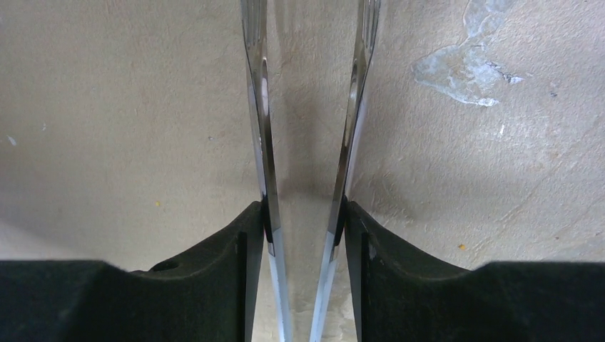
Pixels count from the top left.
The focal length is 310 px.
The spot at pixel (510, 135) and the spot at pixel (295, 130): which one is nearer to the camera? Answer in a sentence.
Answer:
Between the spot at pixel (510, 135) and the spot at pixel (295, 130), the lens is nearest to the spot at pixel (510, 135).
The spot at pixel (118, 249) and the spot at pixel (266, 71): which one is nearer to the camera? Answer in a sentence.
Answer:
Between the spot at pixel (118, 249) and the spot at pixel (266, 71), the lens is nearest to the spot at pixel (266, 71).
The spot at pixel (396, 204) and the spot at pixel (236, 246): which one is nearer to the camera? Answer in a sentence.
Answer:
Between the spot at pixel (396, 204) and the spot at pixel (236, 246), the lens is nearest to the spot at pixel (236, 246).
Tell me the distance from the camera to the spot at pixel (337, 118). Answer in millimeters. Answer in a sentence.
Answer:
From where the picture was taken, the spot at pixel (337, 118) is about 135 mm away.
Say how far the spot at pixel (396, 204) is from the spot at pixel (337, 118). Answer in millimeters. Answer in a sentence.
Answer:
The straight-line distance between the spot at pixel (396, 204) and the spot at pixel (337, 118) is 50 mm.
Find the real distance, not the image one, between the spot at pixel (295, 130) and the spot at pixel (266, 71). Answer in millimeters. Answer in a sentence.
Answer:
The real-world distance between the spot at pixel (295, 130) and the spot at pixel (266, 71) is approximately 29 mm.
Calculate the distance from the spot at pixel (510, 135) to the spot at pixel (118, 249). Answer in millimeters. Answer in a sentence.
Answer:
As the crow flies, the spot at pixel (510, 135) to the spot at pixel (118, 249) is 257 mm.
